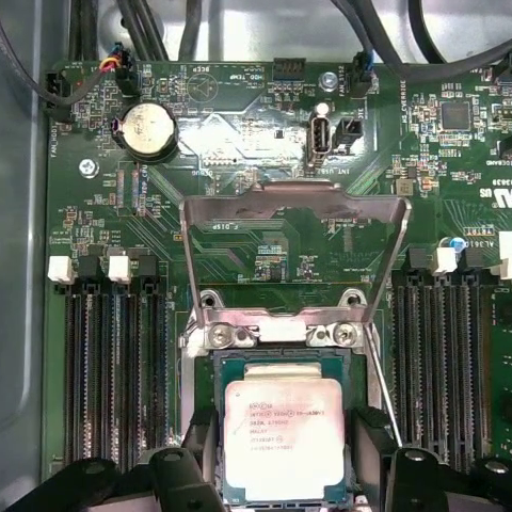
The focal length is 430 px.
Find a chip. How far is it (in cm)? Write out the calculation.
Pixel: (454, 112)
Edge pixels: (441, 116), (469, 116)
Size in the image = 469 − 441 = 28 px
True size ≈ 1.2 cm
Distance = focal length × true size ÷ size in the image = 430 × 1.2 ÷ 28 = 18.4 cm
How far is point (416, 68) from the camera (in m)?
0.161
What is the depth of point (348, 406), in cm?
15.5
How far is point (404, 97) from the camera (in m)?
0.170
